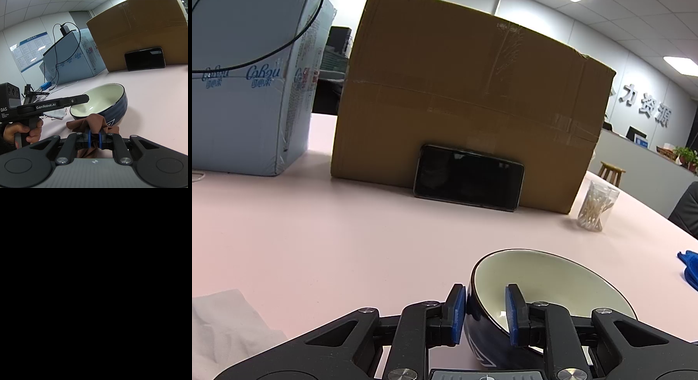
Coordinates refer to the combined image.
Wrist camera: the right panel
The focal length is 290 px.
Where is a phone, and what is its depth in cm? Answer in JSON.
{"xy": [468, 177], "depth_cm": 43.2}
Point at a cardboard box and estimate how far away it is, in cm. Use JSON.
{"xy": [465, 108], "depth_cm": 40.2}
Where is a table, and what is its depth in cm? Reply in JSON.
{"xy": [333, 240], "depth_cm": 25.3}
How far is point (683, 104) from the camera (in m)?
4.68
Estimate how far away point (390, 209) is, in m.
0.35
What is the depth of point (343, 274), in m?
0.22
